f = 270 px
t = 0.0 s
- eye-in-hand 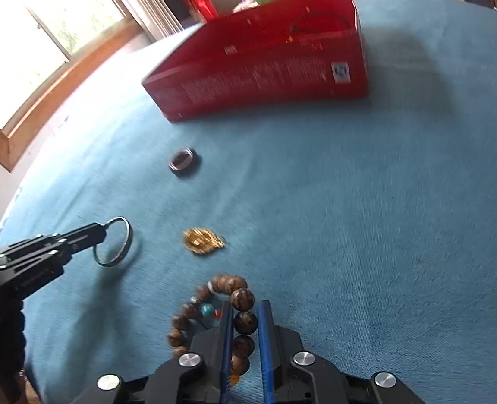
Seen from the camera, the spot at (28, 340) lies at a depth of 212 mm.
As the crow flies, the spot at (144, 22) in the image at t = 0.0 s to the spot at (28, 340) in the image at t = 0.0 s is 2235 mm.
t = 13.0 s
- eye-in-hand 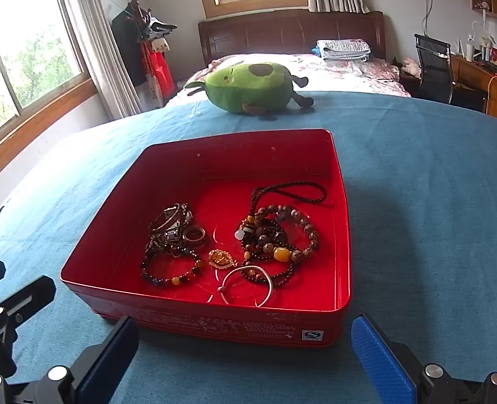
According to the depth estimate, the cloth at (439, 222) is 253 mm from the camera.
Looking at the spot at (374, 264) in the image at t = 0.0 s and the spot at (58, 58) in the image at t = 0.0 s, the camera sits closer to the spot at (374, 264) in the image at t = 0.0 s.
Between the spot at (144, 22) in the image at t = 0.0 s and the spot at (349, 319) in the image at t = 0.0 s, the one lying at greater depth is the spot at (144, 22) in the image at t = 0.0 s.
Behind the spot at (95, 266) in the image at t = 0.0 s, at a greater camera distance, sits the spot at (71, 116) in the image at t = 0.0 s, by 482 mm.
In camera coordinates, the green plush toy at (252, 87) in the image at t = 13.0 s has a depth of 493 mm.
